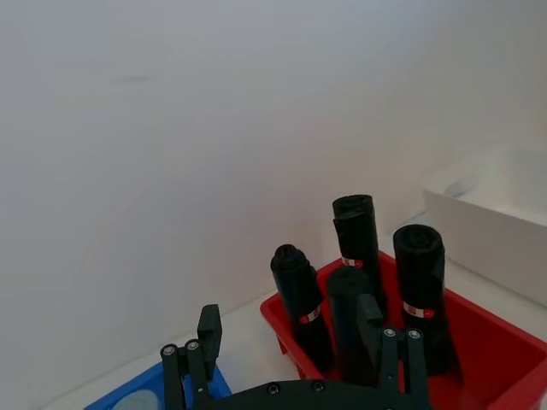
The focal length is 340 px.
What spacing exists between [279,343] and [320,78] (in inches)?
14.08

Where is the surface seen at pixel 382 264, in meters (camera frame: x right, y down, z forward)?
(0.139, 0.083, 0.435)

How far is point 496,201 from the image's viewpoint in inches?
22.28

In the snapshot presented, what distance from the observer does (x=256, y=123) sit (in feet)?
1.499

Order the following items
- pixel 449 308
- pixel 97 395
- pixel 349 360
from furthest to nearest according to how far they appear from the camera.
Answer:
pixel 97 395
pixel 449 308
pixel 349 360

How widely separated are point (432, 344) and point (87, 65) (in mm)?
454

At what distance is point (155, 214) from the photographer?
434 mm

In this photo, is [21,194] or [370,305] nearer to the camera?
[370,305]

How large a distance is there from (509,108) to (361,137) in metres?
0.343

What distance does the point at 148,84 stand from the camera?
15.38 inches

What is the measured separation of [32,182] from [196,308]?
0.268 meters

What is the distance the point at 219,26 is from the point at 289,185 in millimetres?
230

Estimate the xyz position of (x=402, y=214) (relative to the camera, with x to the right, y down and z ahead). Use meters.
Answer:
(0.232, 0.027, 0.611)

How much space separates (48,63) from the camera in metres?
0.346

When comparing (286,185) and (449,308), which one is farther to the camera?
(286,185)

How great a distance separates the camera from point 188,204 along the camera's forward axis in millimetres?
448

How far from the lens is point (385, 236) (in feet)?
1.970

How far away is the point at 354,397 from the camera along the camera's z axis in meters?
0.121

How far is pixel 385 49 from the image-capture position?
0.502 meters

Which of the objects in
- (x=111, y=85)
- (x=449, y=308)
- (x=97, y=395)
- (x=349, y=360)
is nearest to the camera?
(x=349, y=360)

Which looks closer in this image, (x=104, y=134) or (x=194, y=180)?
(x=104, y=134)

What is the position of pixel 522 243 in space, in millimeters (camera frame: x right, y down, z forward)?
(274, 48, 369)

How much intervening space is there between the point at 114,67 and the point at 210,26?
0.121 metres
